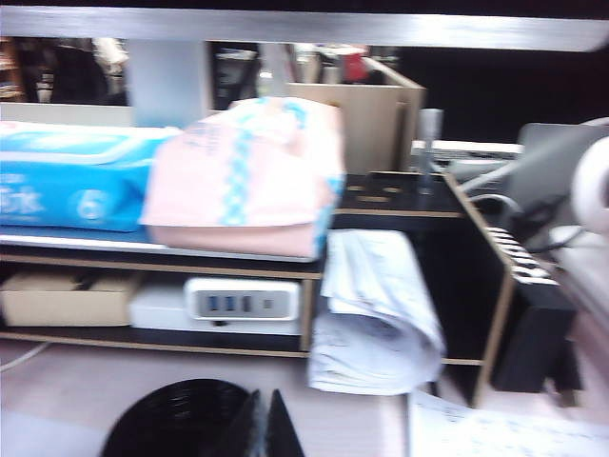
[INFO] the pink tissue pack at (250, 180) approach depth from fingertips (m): 0.184
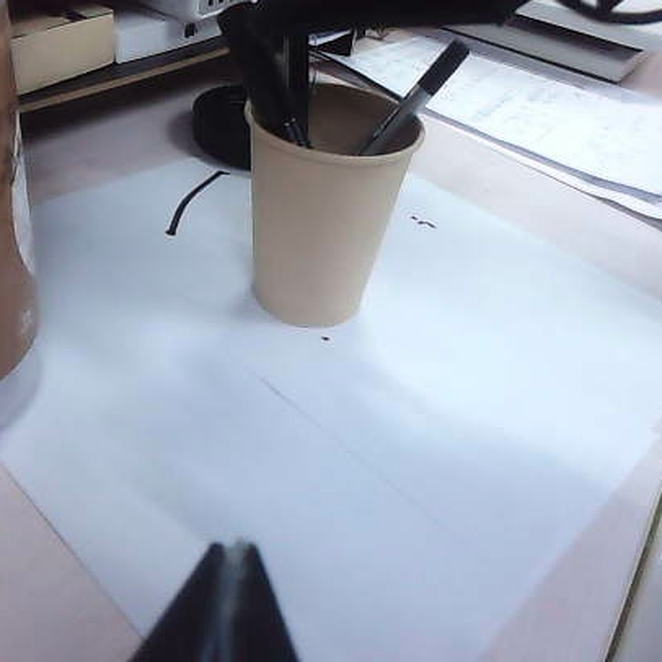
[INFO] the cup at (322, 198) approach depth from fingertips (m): 0.208
